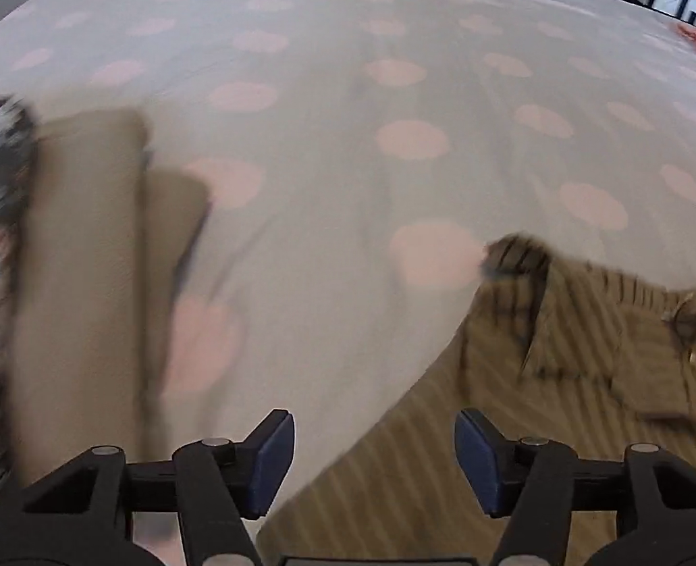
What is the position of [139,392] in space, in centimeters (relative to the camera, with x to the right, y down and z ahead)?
(-9.4, 4.8, 20.8)

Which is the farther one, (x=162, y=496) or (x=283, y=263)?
(x=283, y=263)

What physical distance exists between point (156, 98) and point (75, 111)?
9.1 cm

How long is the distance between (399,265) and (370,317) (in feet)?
0.170

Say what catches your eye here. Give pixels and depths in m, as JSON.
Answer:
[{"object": "folded beige garment", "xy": [104, 269], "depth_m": 0.238}, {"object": "dotted bedspread", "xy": [375, 119], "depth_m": 0.472}]

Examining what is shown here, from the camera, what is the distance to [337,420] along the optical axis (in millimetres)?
263

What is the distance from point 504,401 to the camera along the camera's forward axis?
271 millimetres

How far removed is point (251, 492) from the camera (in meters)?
0.091

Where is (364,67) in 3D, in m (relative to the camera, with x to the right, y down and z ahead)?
(0.016, -0.250, 0.548)

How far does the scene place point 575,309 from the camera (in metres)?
0.296

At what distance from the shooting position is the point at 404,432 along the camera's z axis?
0.248m

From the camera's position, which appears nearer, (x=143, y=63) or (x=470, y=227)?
(x=470, y=227)

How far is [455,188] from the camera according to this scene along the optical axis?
41.2 cm

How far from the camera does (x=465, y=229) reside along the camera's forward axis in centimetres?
37.9

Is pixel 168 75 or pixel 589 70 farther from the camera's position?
pixel 589 70

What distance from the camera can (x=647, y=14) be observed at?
1.089m

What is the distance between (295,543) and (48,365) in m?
0.139

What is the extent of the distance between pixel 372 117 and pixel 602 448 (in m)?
0.360
